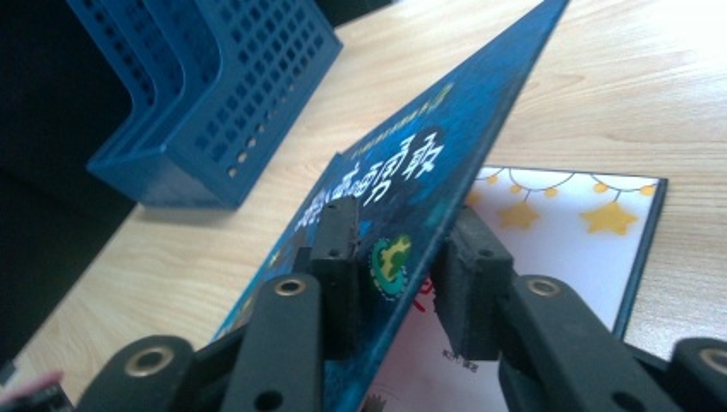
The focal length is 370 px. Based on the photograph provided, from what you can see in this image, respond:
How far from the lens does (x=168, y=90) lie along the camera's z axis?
479mm

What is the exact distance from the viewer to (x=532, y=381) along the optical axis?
6.3 centimetres

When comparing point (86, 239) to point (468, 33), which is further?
point (86, 239)

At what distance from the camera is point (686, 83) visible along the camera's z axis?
7.13 inches

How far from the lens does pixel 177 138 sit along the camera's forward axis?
1.073ft

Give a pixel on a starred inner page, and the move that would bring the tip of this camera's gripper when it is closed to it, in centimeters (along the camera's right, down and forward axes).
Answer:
(566,213), offset (8.8, -0.3, 6.3)

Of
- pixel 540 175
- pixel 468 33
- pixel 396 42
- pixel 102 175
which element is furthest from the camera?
pixel 102 175

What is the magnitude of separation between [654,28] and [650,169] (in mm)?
105

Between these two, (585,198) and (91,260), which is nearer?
(585,198)

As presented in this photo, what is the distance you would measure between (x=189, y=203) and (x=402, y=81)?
27.1 centimetres

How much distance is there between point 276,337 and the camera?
0.190ft

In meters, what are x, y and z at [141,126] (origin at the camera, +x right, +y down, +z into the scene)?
(-0.273, -0.098, 0.456)

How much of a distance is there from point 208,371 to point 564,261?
153 millimetres

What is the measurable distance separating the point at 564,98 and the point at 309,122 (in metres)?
0.252

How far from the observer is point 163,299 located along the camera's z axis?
345mm

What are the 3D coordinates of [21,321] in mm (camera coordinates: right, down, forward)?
(-880, 300, 955)

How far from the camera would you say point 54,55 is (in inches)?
39.51

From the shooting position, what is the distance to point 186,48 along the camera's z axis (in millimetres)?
413
